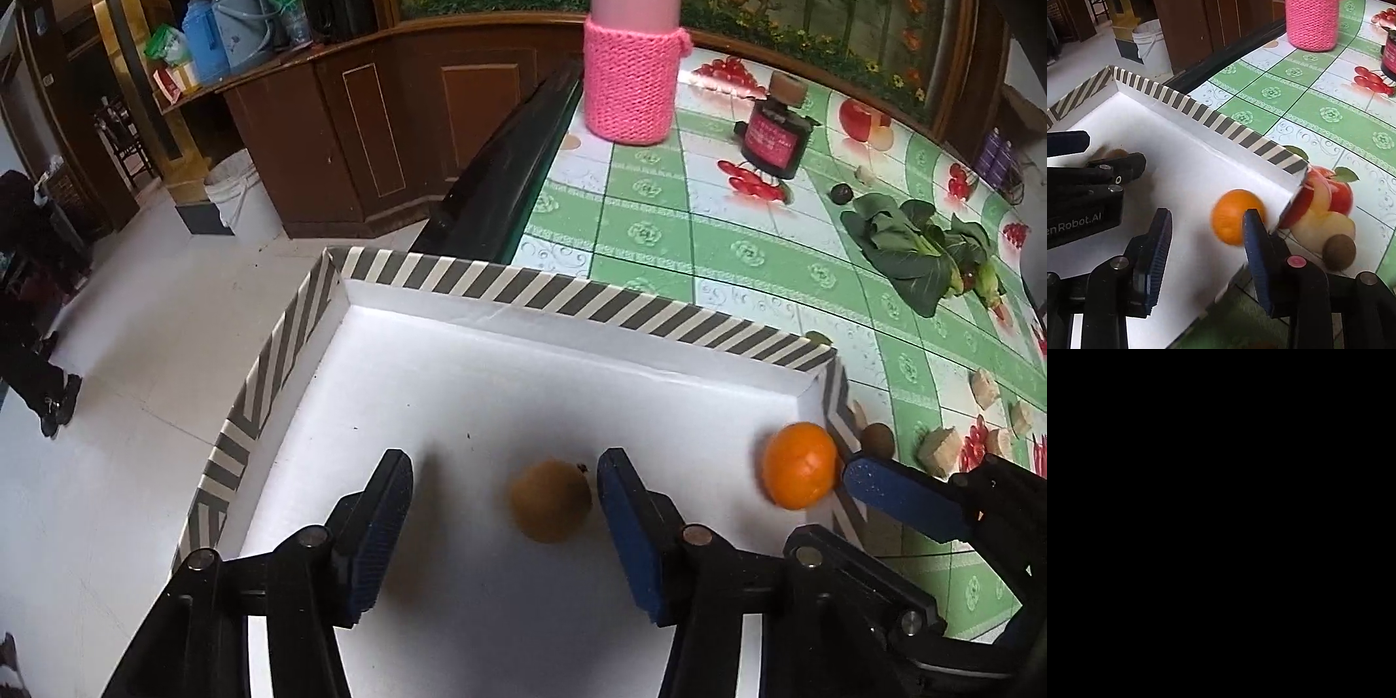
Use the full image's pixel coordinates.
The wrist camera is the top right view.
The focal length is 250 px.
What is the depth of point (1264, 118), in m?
0.230
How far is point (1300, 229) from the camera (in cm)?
15.3
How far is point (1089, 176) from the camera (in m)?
0.117
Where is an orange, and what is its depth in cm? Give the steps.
Pixel: (1235, 216)
Endpoints: (1217, 237), (1255, 194)
Apparent size = sqrt((1255 - 1217)**2 + (237 - 194)**2) = 57 px
Real size ~ 3.4 cm
Distance from the camera = focal length * real size / apparent size = 250 * 3.4 / 57 = 14.9 cm
